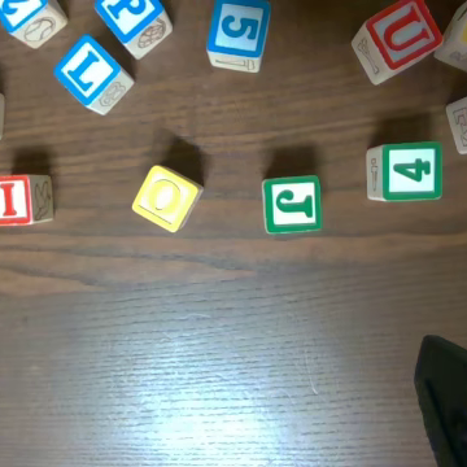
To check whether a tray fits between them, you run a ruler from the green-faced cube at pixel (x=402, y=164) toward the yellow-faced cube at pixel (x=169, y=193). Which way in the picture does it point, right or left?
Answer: left
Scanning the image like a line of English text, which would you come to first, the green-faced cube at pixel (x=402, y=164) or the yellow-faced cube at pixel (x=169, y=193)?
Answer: the yellow-faced cube
